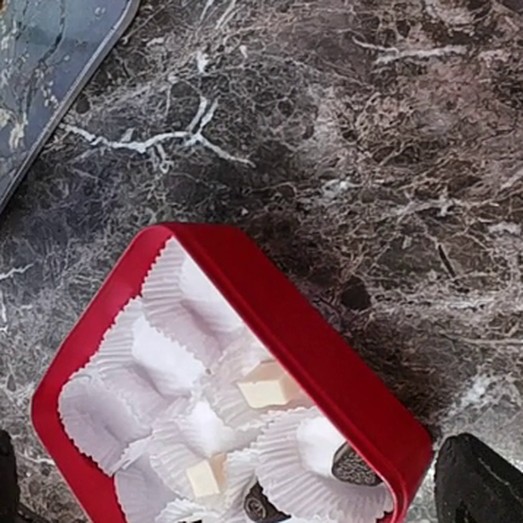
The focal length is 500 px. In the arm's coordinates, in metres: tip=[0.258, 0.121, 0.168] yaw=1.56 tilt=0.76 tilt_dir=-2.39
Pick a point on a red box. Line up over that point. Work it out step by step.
Red box: pixel (298, 336)
Going straight down, the gripper lands at: (408, 344)
Error right in the image ≈ -0.042 m
Error up in the image ≈ 0.009 m
Image right, in the arm's axes = (cos(yaw), sin(yaw)) = (cos(1.56), sin(1.56)) = (0.011, 1.000)
Image up, in the arm's axes = (-sin(yaw), cos(yaw)) = (-1.000, 0.011)
Move = error right × image right + error up × image up = -0.042 × (0.011, 1.000) + 0.009 × (-1.000, 0.011) = (-0.009, -0.042) m
New position = tip + move = (0.258, 0.121) + (-0.009, -0.042) = (0.249, 0.079) m
Length of the move = √((-0.009)² + (-0.042)²) = 0.043 m
Lined up already (within 0.02 m)? 0.043 ≥ 0.02, so no
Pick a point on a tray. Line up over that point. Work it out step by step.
Tray: pixel (65, 15)
Going straight down, the gripper lands at: (408, 344)
Error right in the image ≈ -0.261 m
Error up in the image ≈ 0.243 m
Image right, in the arm's axes = (cos(yaw), sin(yaw)) = (cos(1.56), sin(1.56)) = (0.011, 1.000)
Image up, in the arm's axes = (-sin(yaw), cos(yaw)) = (-1.000, 0.011)
Move = error right × image right + error up × image up = -0.261 × (0.011, 1.000) + 0.243 × (-1.000, 0.011) = (-0.246, -0.258) m
New position = tip + move = (0.258, 0.121) + (-0.246, -0.258) = (0.012, -0.137) m
Length of the move = √((-0.246)² + (-0.258)²) = 0.356 m
Lined up already (within 0.02 m)? 0.356 ≥ 0.02, so no
